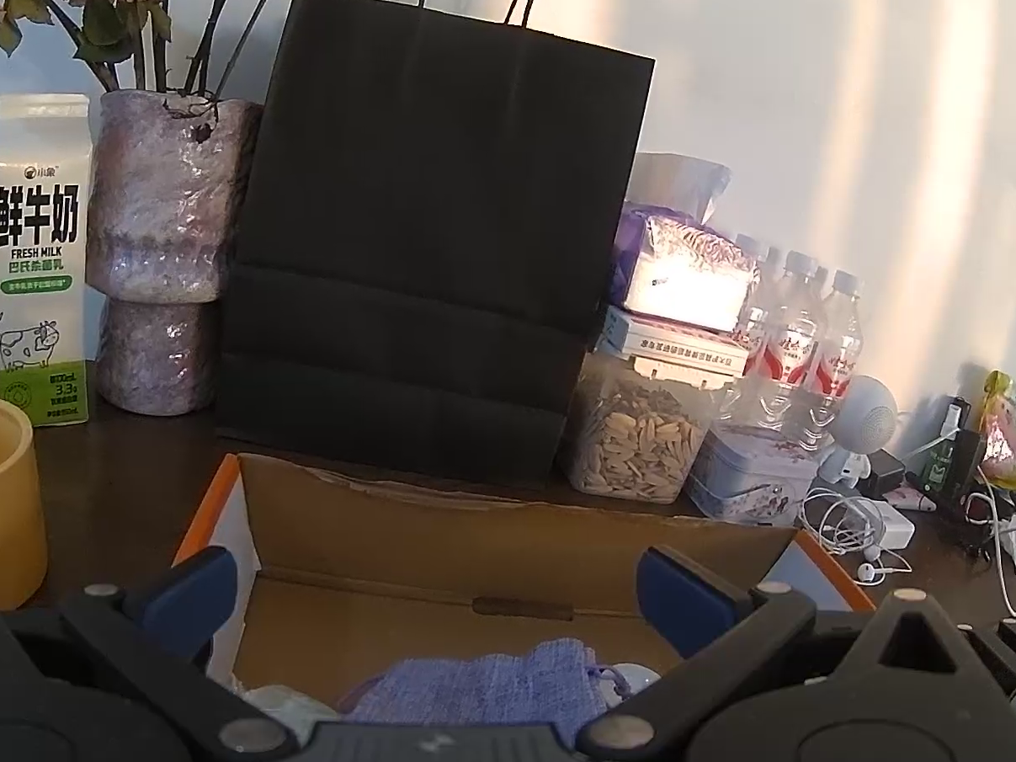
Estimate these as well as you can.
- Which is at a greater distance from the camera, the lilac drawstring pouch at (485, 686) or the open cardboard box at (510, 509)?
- The open cardboard box, I'd say.
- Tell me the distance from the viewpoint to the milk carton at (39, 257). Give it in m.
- It's roughly 0.350 meters from the lens.
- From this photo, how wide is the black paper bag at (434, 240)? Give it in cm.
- Around 25.9 centimeters across.
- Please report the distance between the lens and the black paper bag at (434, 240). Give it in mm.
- Its depth is about 416 millimeters.
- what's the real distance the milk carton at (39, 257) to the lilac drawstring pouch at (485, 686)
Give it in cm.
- Roughly 37.2 centimeters in a straight line.
